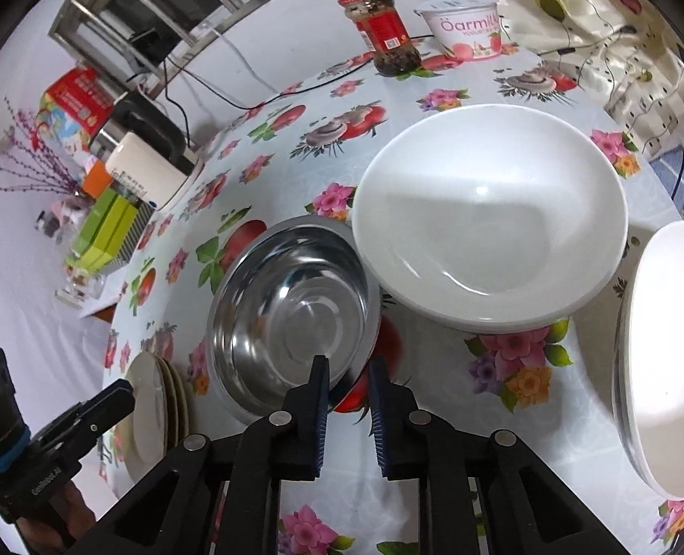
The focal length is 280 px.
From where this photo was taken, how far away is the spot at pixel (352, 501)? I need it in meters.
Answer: 0.120 meters.
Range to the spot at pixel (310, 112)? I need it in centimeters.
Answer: 35.7 centimeters.
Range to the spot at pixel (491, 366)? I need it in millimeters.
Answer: 122 millimeters.
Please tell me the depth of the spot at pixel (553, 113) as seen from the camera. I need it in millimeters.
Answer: 164 millimeters.
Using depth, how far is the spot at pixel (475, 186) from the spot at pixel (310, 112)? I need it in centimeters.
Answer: 32.3 centimeters.
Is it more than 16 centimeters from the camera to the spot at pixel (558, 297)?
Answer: No.
